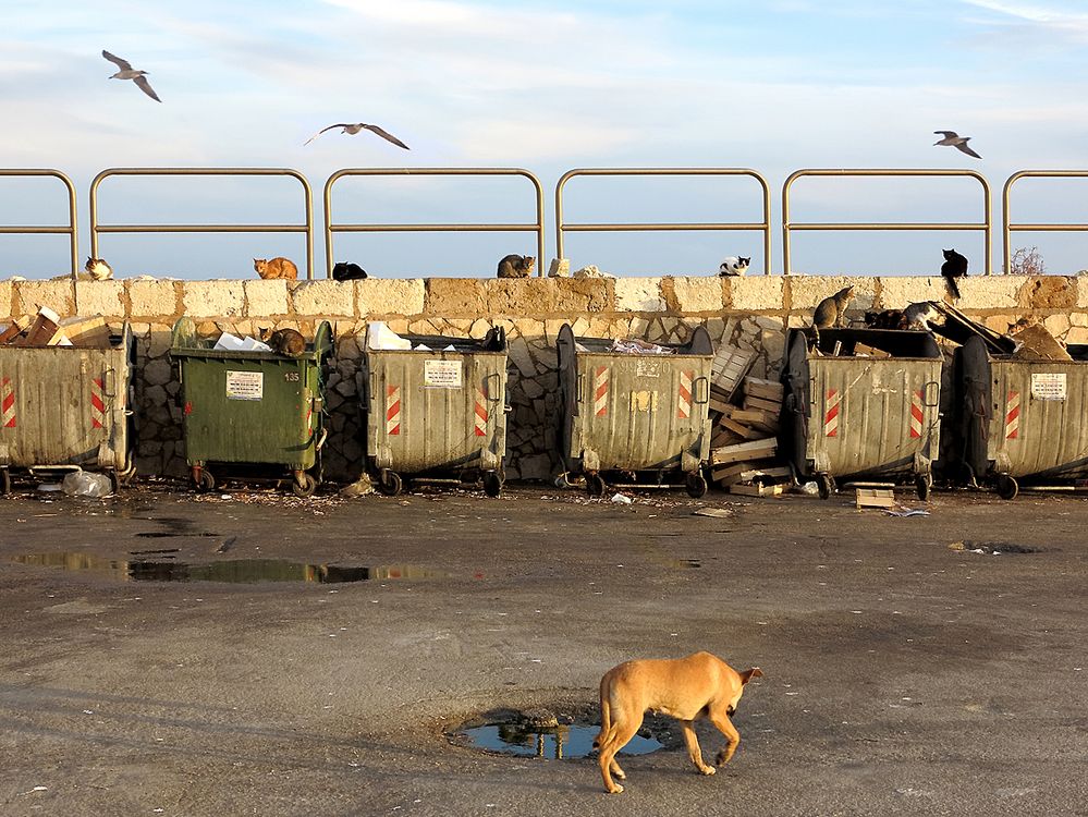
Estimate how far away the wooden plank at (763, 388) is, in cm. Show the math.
Edge pixels: (743, 384), (783, 393)
Real span ≈ 39.4 cm
Span in pixels = √((783 - 743)² + (393 - 384)²) = 41 px
Focal length ≈ 1360 px
Distance = focal length · real span / span in pixels = 1360 · 39.4 / 41 = 1306.9 cm
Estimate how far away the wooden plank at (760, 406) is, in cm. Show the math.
Edge pixels: (743, 400), (781, 408)
Real span ≈ 37.1 cm
Span in pixels = √((781 - 743)² + (408 - 400)²) = 39 px
Distance = focal length · real span / span in pixels = 1360 · 37.1 / 39 = 1293.7 cm
